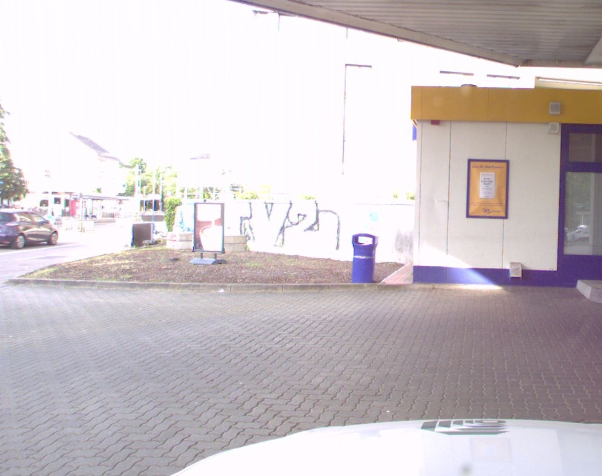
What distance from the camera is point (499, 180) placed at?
28.4 ft

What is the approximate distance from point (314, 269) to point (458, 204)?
4536 mm

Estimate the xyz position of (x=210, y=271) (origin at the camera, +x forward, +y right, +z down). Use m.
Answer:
(12.59, -1.80, 0.71)

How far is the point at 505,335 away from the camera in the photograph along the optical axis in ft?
18.9

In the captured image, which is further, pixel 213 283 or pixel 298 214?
pixel 298 214

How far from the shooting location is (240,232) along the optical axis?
20642 millimetres

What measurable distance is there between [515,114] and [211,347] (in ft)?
19.9

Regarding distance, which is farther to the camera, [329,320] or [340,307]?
[340,307]

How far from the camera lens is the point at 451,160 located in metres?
8.96

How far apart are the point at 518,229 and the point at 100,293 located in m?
7.98

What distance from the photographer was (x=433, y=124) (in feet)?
29.5

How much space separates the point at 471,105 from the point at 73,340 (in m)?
6.76

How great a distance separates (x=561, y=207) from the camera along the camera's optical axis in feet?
27.3

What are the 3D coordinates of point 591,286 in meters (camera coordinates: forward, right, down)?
(7.31, 4.54, 0.78)

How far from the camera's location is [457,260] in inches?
354

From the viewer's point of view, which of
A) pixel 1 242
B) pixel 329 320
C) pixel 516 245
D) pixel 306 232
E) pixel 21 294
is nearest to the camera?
pixel 329 320

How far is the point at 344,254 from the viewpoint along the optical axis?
15881mm

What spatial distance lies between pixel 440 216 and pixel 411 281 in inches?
50.6

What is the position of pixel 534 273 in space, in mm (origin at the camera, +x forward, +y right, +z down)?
(8570, 4149, 654)

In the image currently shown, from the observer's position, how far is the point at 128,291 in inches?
441

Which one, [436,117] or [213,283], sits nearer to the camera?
[436,117]

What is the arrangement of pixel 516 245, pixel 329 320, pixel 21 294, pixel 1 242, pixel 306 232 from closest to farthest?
pixel 329 320 < pixel 516 245 < pixel 21 294 < pixel 306 232 < pixel 1 242

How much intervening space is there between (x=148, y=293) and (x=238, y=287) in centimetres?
167
